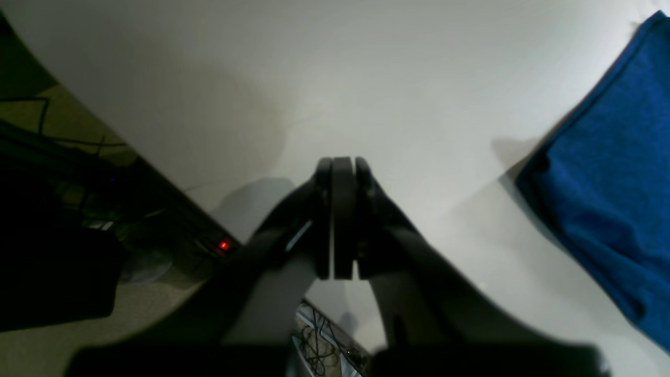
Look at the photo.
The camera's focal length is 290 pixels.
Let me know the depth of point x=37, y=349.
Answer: About 30.9 in
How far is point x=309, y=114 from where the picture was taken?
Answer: About 6.5 in
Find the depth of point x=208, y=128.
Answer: About 6.1 in
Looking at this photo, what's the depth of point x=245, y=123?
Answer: About 6.2 in
